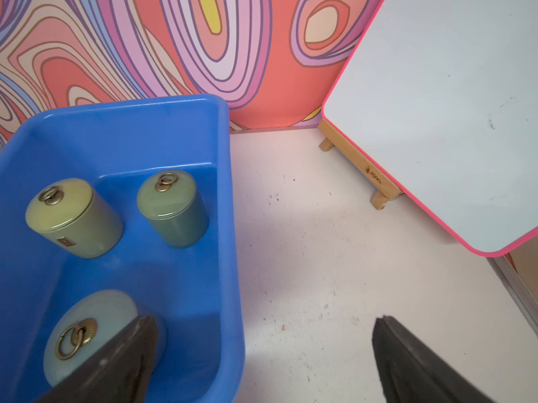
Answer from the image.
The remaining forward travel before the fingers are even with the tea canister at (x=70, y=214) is 18.7 cm.
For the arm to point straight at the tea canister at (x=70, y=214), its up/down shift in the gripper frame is 5.6 cm down.
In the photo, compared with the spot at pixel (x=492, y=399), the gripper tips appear higher.
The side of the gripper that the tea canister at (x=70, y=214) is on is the left.
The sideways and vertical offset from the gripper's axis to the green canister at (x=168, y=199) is 13.5 cm to the left and 4.4 cm down.
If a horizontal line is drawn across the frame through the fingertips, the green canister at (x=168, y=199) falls above it.
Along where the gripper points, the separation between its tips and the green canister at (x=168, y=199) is 20.5 cm.
